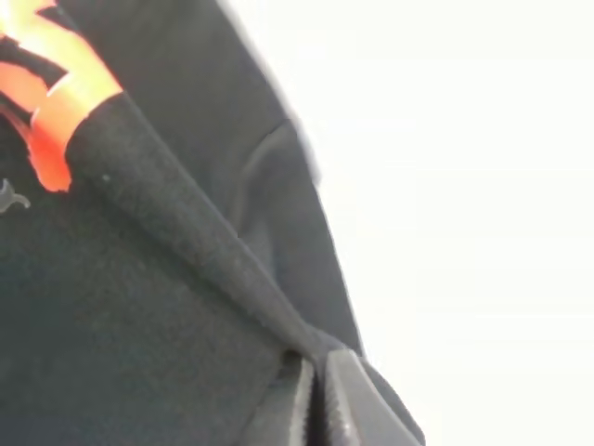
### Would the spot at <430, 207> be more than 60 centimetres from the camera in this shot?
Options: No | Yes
No

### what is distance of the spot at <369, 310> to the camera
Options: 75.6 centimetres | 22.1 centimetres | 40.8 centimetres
40.8 centimetres

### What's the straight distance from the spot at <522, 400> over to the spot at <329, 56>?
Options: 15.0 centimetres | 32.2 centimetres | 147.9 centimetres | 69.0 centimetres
32.2 centimetres

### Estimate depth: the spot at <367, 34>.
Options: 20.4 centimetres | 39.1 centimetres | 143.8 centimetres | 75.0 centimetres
39.1 centimetres

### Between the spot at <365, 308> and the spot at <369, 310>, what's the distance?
0.5 centimetres

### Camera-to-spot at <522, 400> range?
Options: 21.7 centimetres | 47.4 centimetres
47.4 centimetres

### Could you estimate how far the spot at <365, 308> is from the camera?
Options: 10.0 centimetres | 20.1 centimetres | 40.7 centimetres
40.7 centimetres

